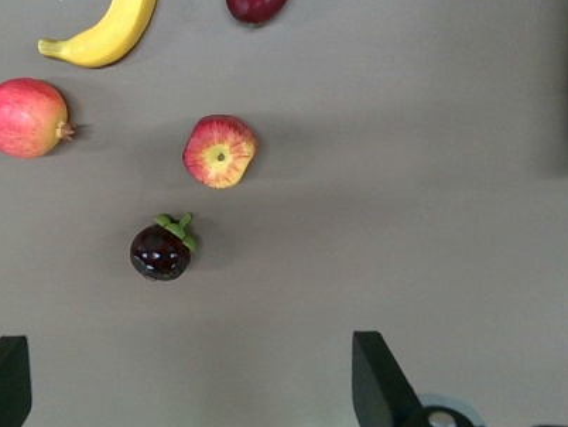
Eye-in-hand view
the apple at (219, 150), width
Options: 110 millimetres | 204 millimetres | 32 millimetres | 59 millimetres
59 millimetres
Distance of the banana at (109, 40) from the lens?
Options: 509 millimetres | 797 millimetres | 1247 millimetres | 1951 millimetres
509 millimetres
